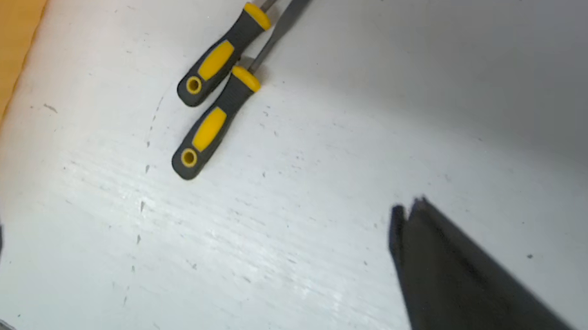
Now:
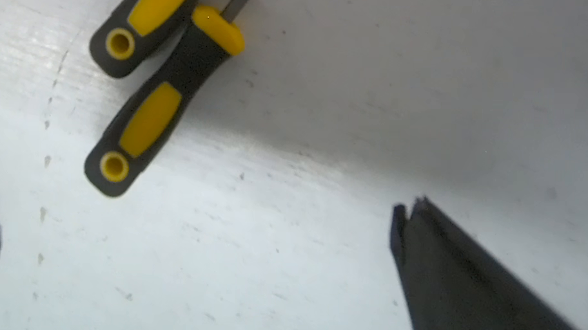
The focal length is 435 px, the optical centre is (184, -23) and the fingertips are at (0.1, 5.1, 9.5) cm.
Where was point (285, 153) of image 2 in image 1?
[288, 158]
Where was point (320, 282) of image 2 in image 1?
[316, 249]
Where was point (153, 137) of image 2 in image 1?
[212, 139]
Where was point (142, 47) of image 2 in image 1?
[205, 87]
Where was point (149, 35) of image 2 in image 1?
[209, 80]
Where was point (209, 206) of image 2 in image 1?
[244, 195]
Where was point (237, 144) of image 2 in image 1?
[260, 153]
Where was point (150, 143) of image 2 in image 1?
[210, 143]
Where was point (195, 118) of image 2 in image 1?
[234, 134]
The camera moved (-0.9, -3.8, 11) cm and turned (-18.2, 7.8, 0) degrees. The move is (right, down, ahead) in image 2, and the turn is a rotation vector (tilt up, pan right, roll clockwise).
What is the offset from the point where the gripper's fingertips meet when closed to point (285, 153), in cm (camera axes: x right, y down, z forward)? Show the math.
In image 1: (288, 158)
Lens distortion: small
Without the rotation = (288, 158) rotated by (18.2, -7.8, 0) degrees = (221, 8)
Shift in y = 8 − 153 = -145 px
Pixels from centre = 8 − (-23) = 31 px
Depth = (focal length × move down − pixels from centre × move ahead) / shift = (435 × (-3.8) − 31 × 11) / (-145) = (-1653 − 341) / (-145) = -1994 / (-145) = 13.8 cm
Right of the camera ≈ 3.2 cm
Down from the camera ≈ 5.2 cm
From the fingertips = (right, down, depth) − fingertips = (3.2, 5.2, 13.8) − (0.1, 5.1, 9.5) = (3.1, 0.1, 4.3) cm
Between the fingers? no
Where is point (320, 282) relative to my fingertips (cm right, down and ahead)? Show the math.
In image 1: (316, 249)
Lens distortion: small
Without the rotation = (316, 249) rotated by (18.2, -7.8, 0) degrees = (241, 79)
Shift in y = 79 − 282 = -203 px
Pixels from centre = 79 − (-23) = 102 px
Depth = (focal length × move down − pixels from centre × move ahead) / shift = (435 × (-3.8) − 102 × 11) / (-203) = (-1653 − 1122) / (-203) = -2775 / (-203) = 13.7 cm
Right of the camera ≈ 4.3 cm
Down from the camera ≈ 9.0 cm
From the fingertips = (right, down, depth) − fingertips = (4.3, 9.0, 13.7) − (0.1, 5.1, 9.5) = (4.2, 3.9, 4.2) cm
Between the fingers? no
